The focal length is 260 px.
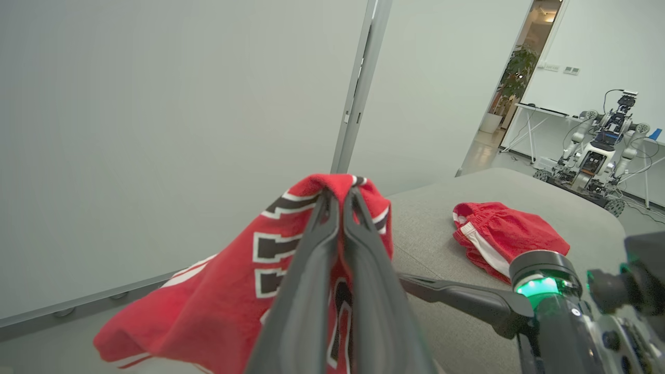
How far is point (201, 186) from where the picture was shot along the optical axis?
56.8 cm

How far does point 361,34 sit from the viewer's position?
0.666 meters

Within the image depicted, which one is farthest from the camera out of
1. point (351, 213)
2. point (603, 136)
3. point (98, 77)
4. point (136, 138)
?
point (603, 136)

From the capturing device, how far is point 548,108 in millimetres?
3159

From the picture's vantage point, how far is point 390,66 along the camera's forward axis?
78.4 centimetres

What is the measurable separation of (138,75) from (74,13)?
0.108 meters

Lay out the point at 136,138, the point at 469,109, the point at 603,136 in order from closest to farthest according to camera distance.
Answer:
1. the point at 136,138
2. the point at 469,109
3. the point at 603,136

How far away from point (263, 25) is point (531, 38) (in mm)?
4638

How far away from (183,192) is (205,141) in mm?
127

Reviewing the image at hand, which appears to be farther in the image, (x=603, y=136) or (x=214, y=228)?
(x=603, y=136)

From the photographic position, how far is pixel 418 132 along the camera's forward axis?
3.466 ft

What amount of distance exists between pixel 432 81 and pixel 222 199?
0.840 metres

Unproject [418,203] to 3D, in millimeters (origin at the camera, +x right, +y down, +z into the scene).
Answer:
(203, 64, 609)

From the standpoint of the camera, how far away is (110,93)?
0.397 metres

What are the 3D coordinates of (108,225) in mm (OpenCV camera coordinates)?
(-440, 95, 478)

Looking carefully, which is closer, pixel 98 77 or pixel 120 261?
pixel 98 77

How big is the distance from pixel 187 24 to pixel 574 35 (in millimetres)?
4357

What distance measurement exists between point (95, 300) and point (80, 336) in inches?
3.70

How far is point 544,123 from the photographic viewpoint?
3.207 meters

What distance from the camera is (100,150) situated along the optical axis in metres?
0.422

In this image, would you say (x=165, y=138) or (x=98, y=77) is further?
(x=165, y=138)

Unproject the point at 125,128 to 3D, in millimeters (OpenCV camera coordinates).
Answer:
(-363, -85, 432)

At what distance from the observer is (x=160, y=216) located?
0.538 m
